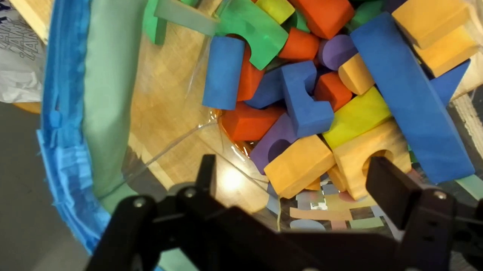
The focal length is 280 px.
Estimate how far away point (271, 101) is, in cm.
35.5
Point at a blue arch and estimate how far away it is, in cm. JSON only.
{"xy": [302, 100], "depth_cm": 29.3}
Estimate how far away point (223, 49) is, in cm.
29.8
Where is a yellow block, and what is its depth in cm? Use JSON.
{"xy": [358, 116], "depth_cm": 29.9}
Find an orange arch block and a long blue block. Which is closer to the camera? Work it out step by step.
Orange arch block: at (362, 151), depth ≈ 29.5 cm
Long blue block: at (411, 98), depth ≈ 25.7 cm
Compare the depths: 25.7 < 29.5
Answer: long blue block
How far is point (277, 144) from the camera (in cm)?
34.3
